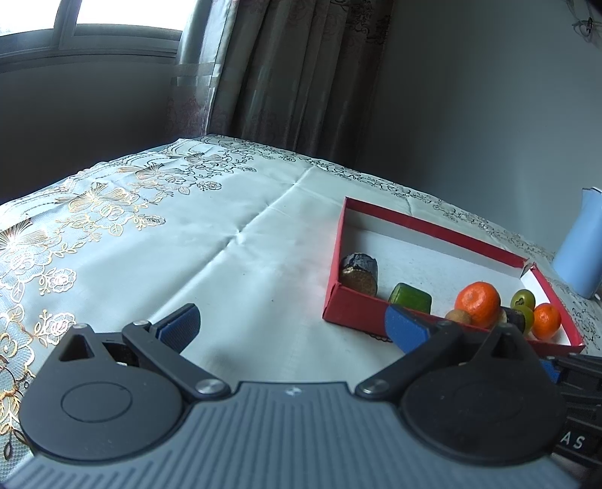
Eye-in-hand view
Q1. Who is nearer to the camera, point (463, 285) or the floral tablecloth at (150, 233)?
A1. The floral tablecloth at (150, 233).

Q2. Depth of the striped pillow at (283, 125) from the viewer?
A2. I can't find the striped pillow in this picture.

Q3. Find the tray and give the pixel.
A3. (349, 308)

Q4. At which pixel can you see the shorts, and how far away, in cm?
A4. I can't see the shorts here.

